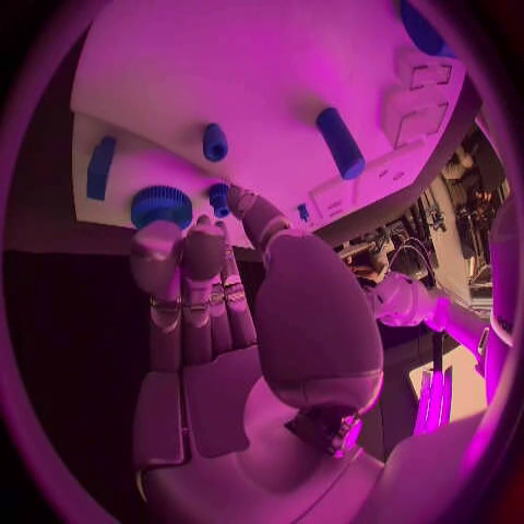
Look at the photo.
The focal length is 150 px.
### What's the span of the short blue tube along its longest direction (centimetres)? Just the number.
1.8

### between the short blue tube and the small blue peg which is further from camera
small blue peg

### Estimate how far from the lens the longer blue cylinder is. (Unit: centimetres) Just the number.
6.4

